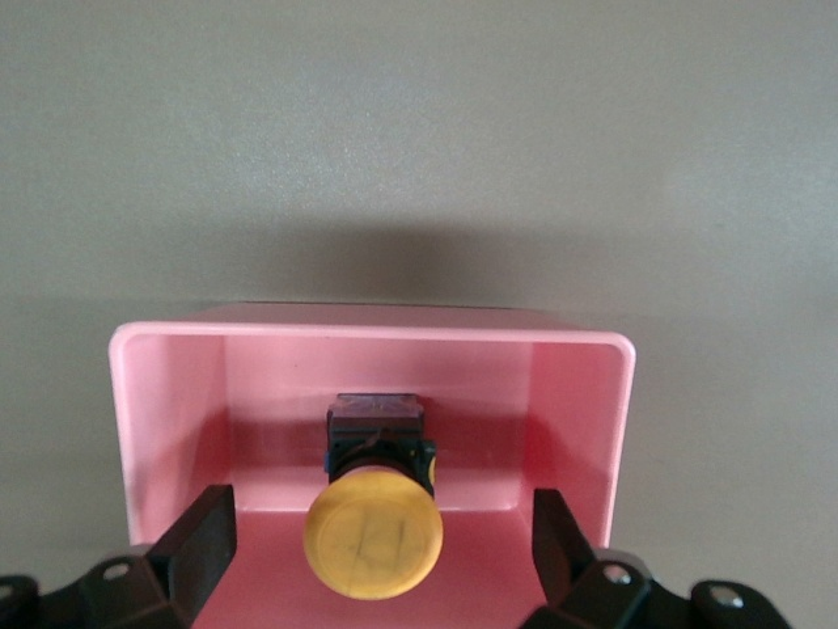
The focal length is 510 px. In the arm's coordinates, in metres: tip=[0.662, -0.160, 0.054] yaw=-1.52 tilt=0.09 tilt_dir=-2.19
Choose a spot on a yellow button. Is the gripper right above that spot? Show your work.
Yellow button: pixel (373, 535)
Where the gripper would land: (388, 501)
Gap right in the picture ≈ -0.004 m
Gap up in the picture ≈ 0.005 m, after correcting for the viewing angle (in raw pixels, the point is below the landing spot)
Picture right, in the arm's axes = (cos(yaw), sin(yaw)) = (cos(-1.52), sin(-1.52)) = (0.051, -0.999)
Picture up, in the arm's axes = (-sin(yaw), cos(yaw)) = (0.999, 0.051)
Move = gap right × picture right + gap up × picture up = -0.004 × (0.051, -0.999) + 0.005 × (0.999, 0.051) = (0.005, 0.004) m
Goal = tip + move = (0.662, -0.160) + (0.005, 0.004) = (0.667, -0.156) m
Distance to move = √(0.005² + 0.004²) = 0.006 m
Lined up (within 0.02 m)? 0.006 < 0.02, so yes
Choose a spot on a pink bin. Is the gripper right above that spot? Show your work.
Pink bin: pixel (365, 333)
Where the gripper would land: (388, 501)
Gap right in the picture ≈ -0.005 m
Gap up in the picture ≈ 0.058 m
Picture right, in the arm's axes = (cos(yaw), sin(yaw)) = (cos(-1.52), sin(-1.52)) = (0.051, -0.999)
Picture up, in the arm's axes = (-sin(yaw), cos(yaw)) = (0.999, 0.051)
Move = gap right × picture right + gap up × picture up = -0.005 × (0.051, -0.999) + 0.058 × (0.999, 0.051) = (0.058, 0.008) m
Goal = tip + move = (0.662, -0.160) + (0.058, 0.008) = (0.720, -0.152) m
Distance to move = √(0.058² + 0.008²) = 0.059 m
Lined up (within 0.02 m)? 0.059 ≥ 0.02, so no
